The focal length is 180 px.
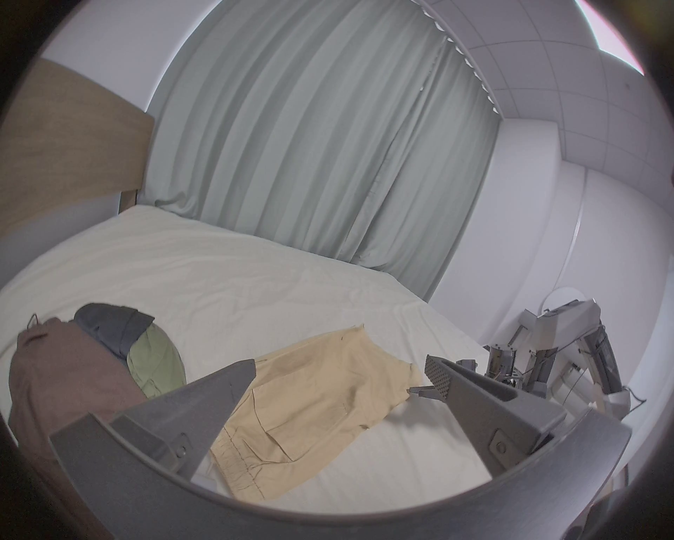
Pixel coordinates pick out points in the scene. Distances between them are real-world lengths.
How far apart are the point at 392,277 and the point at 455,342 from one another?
3.010 ft

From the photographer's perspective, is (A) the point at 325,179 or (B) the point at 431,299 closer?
(A) the point at 325,179

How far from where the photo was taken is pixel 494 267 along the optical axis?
1653mm

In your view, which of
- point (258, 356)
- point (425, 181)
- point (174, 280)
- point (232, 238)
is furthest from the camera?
point (425, 181)

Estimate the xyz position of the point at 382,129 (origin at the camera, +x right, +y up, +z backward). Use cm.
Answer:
(32.0, 98.6, -106.1)

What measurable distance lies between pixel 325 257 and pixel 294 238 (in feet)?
0.969

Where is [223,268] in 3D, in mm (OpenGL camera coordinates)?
(-381, 7, -552)

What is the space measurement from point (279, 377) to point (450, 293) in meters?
2.224

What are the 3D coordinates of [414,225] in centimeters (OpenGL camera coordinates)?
(69.6, 40.8, -154.0)

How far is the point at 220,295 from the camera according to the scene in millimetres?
424

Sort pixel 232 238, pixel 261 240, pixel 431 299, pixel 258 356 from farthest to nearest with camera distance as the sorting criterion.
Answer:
1. pixel 431 299
2. pixel 261 240
3. pixel 232 238
4. pixel 258 356

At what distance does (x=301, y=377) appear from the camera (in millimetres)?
285

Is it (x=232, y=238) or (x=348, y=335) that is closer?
(x=348, y=335)

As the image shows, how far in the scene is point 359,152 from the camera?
1.094 metres

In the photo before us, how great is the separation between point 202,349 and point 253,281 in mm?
326

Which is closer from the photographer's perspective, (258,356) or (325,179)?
(258,356)

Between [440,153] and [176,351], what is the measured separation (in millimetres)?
1965

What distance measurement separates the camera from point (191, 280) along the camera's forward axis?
0.415m

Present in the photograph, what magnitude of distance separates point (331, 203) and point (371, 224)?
1.327 feet

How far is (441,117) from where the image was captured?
1.123 meters

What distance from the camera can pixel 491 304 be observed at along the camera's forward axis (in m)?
1.679

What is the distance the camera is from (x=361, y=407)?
0.901ft

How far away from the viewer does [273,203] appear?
1043 millimetres
